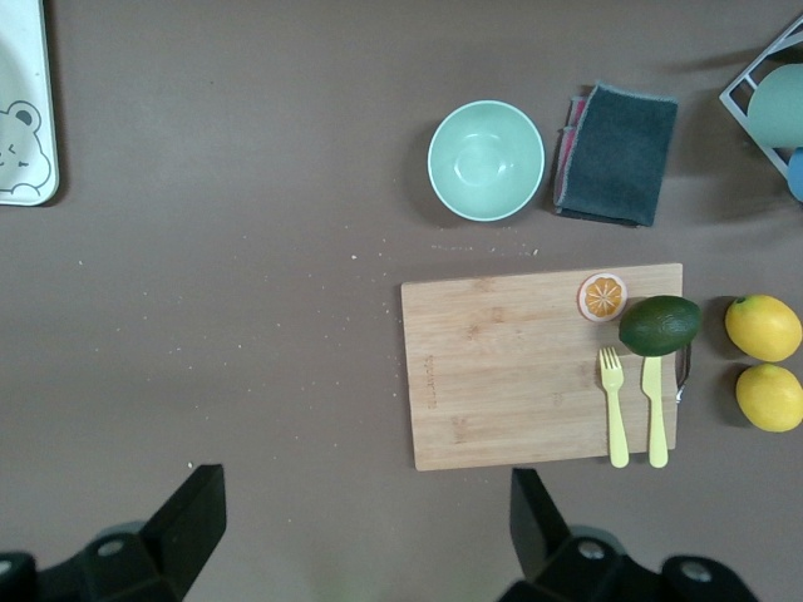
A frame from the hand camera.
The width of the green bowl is 4.7 inches.
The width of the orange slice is 2.2 inches.
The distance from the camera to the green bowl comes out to 20.9 inches.
